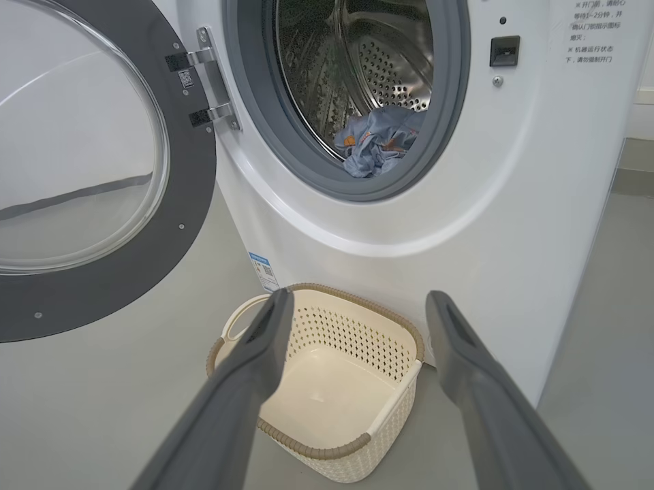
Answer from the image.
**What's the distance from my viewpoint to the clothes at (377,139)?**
45 cm

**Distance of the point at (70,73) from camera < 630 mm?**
Yes

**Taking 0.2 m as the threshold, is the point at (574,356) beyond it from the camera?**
Yes

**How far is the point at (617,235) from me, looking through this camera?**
71 cm

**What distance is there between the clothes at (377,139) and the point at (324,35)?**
27 cm

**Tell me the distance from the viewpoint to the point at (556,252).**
29 cm

